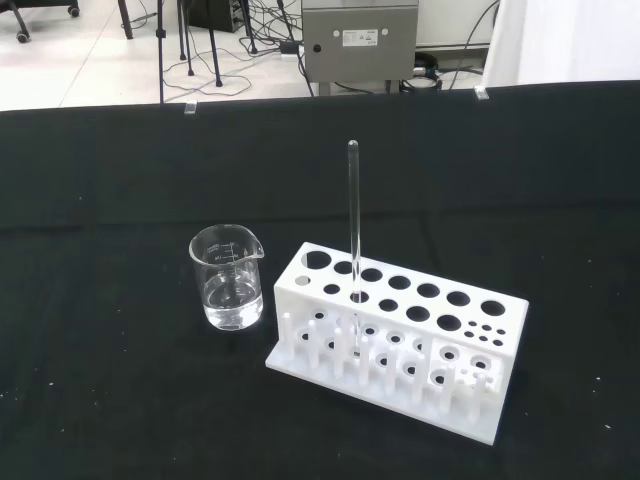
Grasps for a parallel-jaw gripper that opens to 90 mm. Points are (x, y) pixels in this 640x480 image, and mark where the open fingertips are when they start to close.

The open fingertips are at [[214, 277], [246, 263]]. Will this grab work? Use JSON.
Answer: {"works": false, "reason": "too_narrow"}

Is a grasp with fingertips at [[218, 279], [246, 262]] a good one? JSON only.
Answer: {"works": false, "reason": "too_narrow"}

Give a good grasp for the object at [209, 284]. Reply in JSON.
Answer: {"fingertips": [[185, 272], [271, 257]]}

